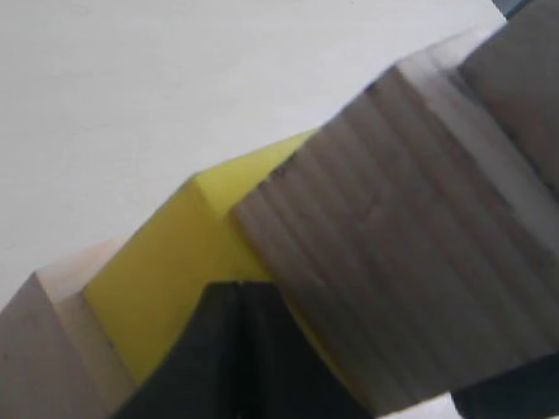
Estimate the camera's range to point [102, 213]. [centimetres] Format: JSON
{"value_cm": 28.0}

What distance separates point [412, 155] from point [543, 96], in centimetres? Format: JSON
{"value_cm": 2.3}

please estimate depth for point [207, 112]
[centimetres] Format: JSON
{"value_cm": 36.0}

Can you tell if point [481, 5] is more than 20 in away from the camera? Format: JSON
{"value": true}

